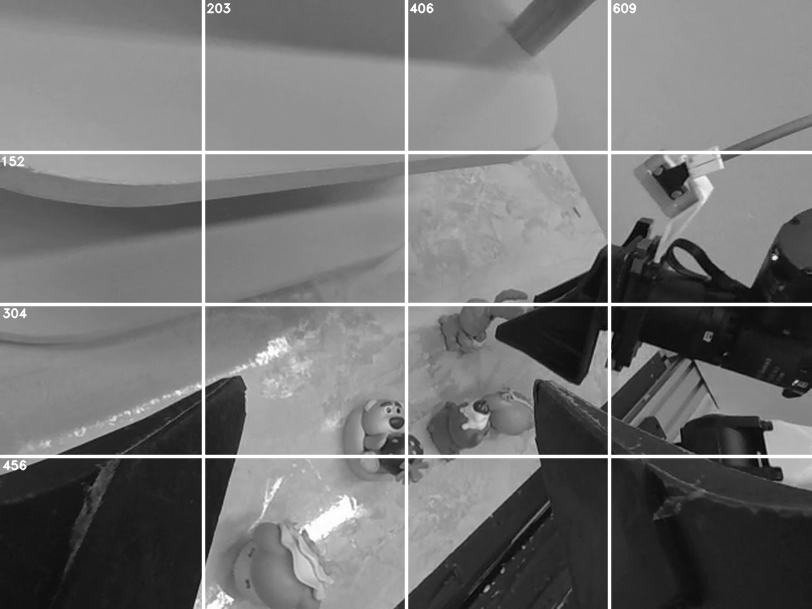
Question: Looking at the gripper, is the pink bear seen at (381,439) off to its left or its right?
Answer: left

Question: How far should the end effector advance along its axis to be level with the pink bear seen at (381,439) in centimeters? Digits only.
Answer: 8.8

